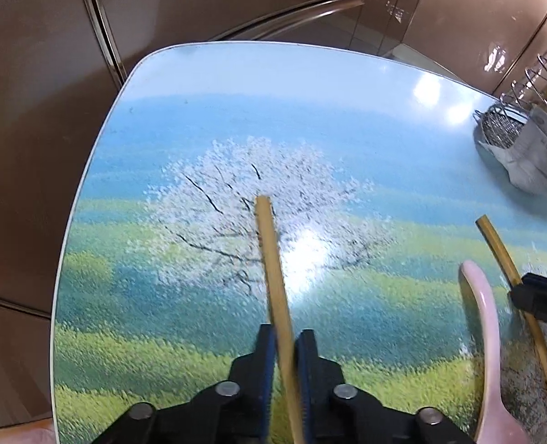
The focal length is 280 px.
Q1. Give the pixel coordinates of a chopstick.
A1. (274, 271)

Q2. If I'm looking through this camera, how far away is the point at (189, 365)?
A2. 12.0 cm

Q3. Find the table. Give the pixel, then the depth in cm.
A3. (235, 112), 19.3 cm

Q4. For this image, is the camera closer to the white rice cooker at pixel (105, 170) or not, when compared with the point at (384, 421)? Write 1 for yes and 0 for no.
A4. I can't spot any white rice cooker.

